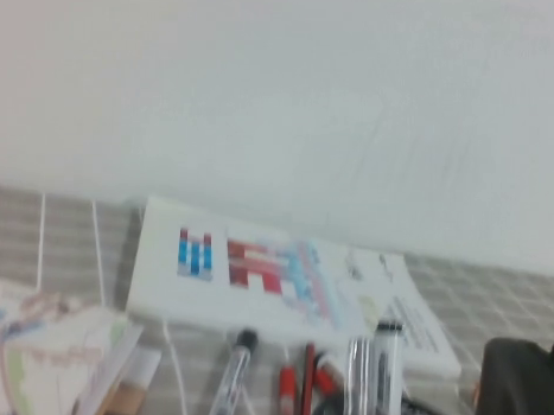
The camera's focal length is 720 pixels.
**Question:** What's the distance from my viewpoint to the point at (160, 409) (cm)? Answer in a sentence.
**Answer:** The point at (160, 409) sits about 46.2 cm away.

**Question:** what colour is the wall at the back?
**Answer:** it's a pale, whitish colour.

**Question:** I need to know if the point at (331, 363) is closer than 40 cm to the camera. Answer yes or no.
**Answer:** no

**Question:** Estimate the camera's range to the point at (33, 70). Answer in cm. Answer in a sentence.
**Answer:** Its depth is about 68.0 cm.

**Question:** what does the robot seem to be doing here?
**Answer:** it might be handling the pens or markers, but it's hard to tell for sure from this one photo.

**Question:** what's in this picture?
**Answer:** a blurry view of a greyish surface with a white printed sheet or book lying on it, some pens or markers in front, some papers on the left and a plain pale wall behind.

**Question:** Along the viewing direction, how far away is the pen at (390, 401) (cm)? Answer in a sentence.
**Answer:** The camera is 35.5 cm from the pen at (390, 401).

